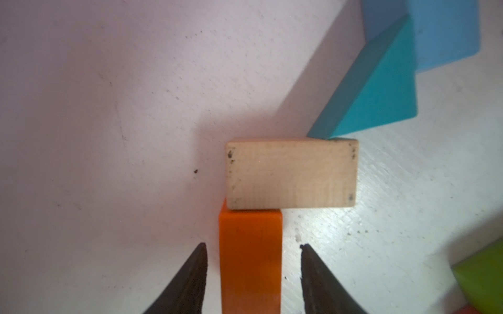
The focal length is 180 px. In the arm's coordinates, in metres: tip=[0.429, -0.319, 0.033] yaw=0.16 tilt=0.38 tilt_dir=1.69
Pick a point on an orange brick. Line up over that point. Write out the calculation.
Orange brick: at (250, 271)
Where the gripper would land: (252, 253)
Error right in the picture: about -0.001 m
Error up in the picture: about -0.002 m
Picture right, in the arm's axes = (cos(yaw), sin(yaw)) = (cos(0.16), sin(0.16)) = (0.987, 0.159)
Picture up, in the arm's axes = (-sin(yaw), cos(yaw)) = (-0.159, 0.987)
Move = error right * picture right + error up * picture up = -0.001 * (0.987, 0.159) + (-0.002) * (-0.159, 0.987) = (-0.001, -0.002) m
Target = tip + move = (0.429, -0.319) + (-0.001, -0.002) = (0.428, -0.321) m
Distance to move = sqrt((-0.001)^2 + (-0.002)^2) = 0.002 m
Lined up to begin with (within 0.02 m)? 0.002 < 0.02, so yes
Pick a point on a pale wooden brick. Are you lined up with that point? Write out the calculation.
Pale wooden brick: at (291, 173)
Where the gripper would land: (252, 253)
Error right in the picture: about 0.017 m
Error up in the picture: about 0.044 m
Picture right, in the arm's axes = (cos(yaw), sin(yaw)) = (cos(0.16), sin(0.16)) = (0.987, 0.159)
Picture up, in the arm's axes = (-sin(yaw), cos(yaw)) = (-0.159, 0.987)
Move = error right * picture right + error up * picture up = 0.017 * (0.987, 0.159) + 0.044 * (-0.159, 0.987) = (0.010, 0.046) m
Target = tip + move = (0.429, -0.319) + (0.010, 0.046) = (0.439, -0.273) m
Distance to move = sqrt(0.010^2 + 0.046^2) = 0.047 m
Lined up (within 0.02 m)? 0.047 >= 0.02, so no
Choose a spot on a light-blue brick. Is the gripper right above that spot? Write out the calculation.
Light-blue brick: at (446, 34)
Where the gripper would land: (252, 253)
Error right in the picture: about 0.077 m
Error up in the picture: about 0.096 m
Picture right, in the arm's axes = (cos(yaw), sin(yaw)) = (cos(0.16), sin(0.16)) = (0.987, 0.159)
Picture up, in the arm's axes = (-sin(yaw), cos(yaw)) = (-0.159, 0.987)
Move = error right * picture right + error up * picture up = 0.077 * (0.987, 0.159) + 0.096 * (-0.159, 0.987) = (0.061, 0.107) m
Target = tip + move = (0.429, -0.319) + (0.061, 0.107) = (0.490, -0.212) m
Distance to move = sqrt(0.061^2 + 0.107^2) = 0.123 m
Lined up (within 0.02 m)? 0.123 >= 0.02, so no
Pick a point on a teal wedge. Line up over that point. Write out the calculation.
Teal wedge: at (380, 95)
Where the gripper would land: (252, 253)
Error right in the picture: about 0.054 m
Error up in the picture: about 0.074 m
Picture right, in the arm's axes = (cos(yaw), sin(yaw)) = (cos(0.16), sin(0.16)) = (0.987, 0.159)
Picture up, in the arm's axes = (-sin(yaw), cos(yaw)) = (-0.159, 0.987)
Move = error right * picture right + error up * picture up = 0.054 * (0.987, 0.159) + 0.074 * (-0.159, 0.987) = (0.042, 0.082) m
Target = tip + move = (0.429, -0.319) + (0.042, 0.082) = (0.471, -0.237) m
Distance to move = sqrt(0.042^2 + 0.082^2) = 0.092 m
Lined up to begin with (within 0.02 m)? 0.092 >= 0.02, so no
